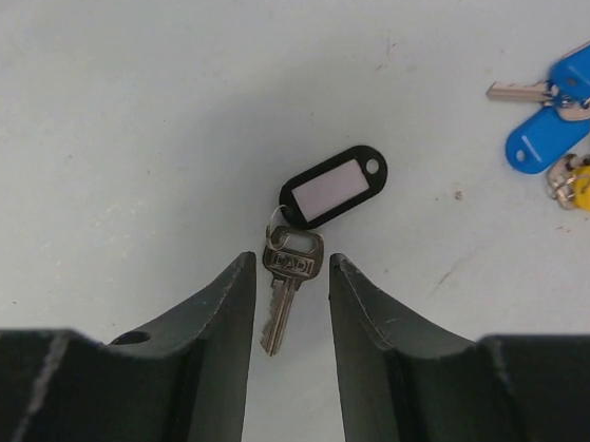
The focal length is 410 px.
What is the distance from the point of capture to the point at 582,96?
0.177 metres

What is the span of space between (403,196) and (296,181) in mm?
47

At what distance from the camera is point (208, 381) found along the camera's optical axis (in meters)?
0.068

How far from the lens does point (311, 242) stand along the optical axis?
0.164 metres

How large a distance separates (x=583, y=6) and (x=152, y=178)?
20.6cm

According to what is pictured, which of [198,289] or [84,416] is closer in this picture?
[84,416]

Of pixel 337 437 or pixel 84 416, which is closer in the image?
pixel 84 416

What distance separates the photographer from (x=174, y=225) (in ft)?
0.504

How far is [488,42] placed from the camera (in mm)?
177

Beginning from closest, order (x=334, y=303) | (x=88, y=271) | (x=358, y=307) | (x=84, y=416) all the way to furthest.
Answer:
(x=84, y=416) → (x=358, y=307) → (x=334, y=303) → (x=88, y=271)

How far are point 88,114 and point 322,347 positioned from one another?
0.126m

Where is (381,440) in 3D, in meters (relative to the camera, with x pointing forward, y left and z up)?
(0.068, -0.014, -0.036)

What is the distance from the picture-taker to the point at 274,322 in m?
0.164

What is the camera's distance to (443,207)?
178 millimetres

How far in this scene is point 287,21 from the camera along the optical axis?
157 mm

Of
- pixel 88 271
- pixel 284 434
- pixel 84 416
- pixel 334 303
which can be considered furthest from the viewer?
pixel 284 434

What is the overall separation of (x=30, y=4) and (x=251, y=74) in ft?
0.256

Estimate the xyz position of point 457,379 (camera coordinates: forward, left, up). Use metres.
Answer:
(0.039, -0.016, -0.015)

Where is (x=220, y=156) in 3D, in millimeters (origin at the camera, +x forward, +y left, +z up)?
(155, 28, 24)

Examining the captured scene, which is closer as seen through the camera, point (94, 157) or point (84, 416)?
point (84, 416)

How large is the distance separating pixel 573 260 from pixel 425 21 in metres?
0.131

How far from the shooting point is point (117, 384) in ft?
0.138

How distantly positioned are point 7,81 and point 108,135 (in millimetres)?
36
